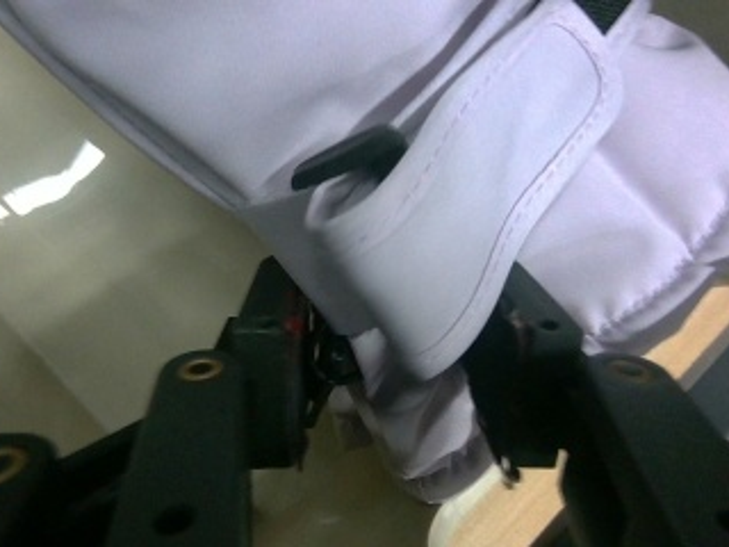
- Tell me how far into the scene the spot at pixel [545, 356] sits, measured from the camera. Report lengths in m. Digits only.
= 0.071
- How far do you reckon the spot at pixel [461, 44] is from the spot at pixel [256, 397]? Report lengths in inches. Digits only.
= 2.6
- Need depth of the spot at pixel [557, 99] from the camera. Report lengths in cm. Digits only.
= 9.0
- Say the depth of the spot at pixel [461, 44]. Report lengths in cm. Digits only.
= 8.4
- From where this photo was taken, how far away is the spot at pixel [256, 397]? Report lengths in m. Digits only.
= 0.071
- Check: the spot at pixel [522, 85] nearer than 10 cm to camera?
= Yes.
